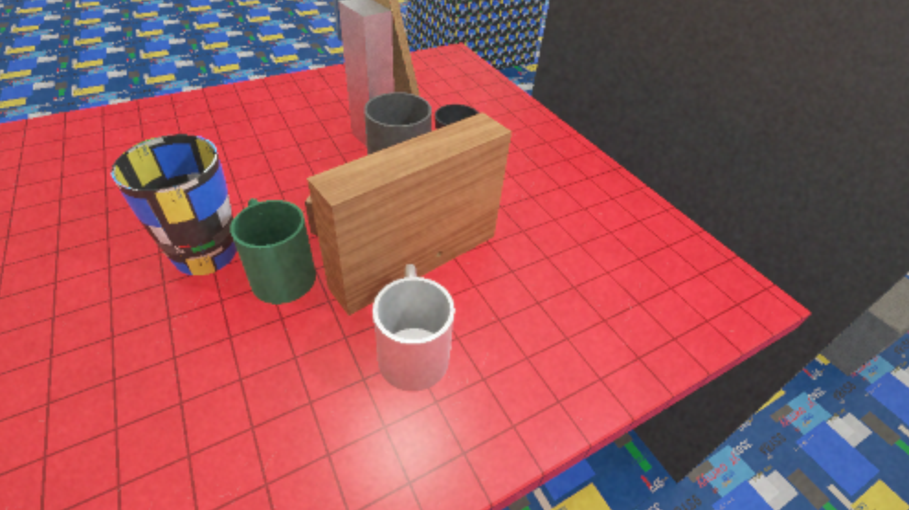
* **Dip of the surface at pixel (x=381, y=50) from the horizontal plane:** 90 degrees
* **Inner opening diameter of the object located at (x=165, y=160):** 8.4cm
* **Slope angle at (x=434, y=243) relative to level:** 89 degrees
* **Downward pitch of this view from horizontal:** 47 degrees
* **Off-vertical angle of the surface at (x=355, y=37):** 0 degrees
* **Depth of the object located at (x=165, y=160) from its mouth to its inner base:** 11.9cm
